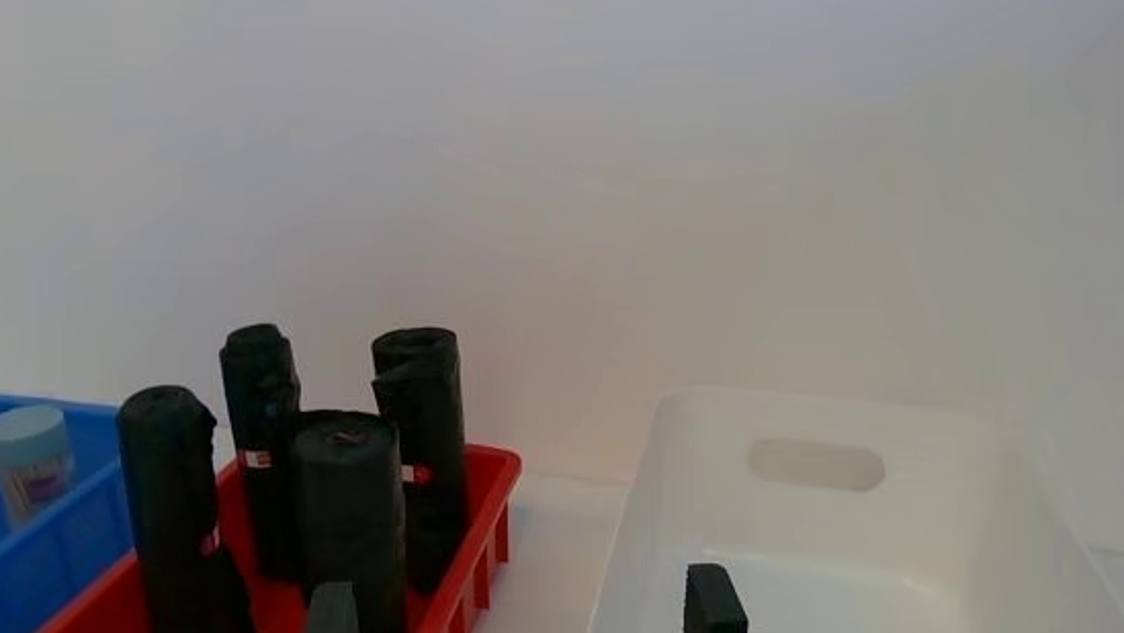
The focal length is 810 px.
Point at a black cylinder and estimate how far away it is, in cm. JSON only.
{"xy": [199, 607], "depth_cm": 39.7}
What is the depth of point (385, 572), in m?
0.353
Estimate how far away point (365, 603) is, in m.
0.353
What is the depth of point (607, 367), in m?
0.580
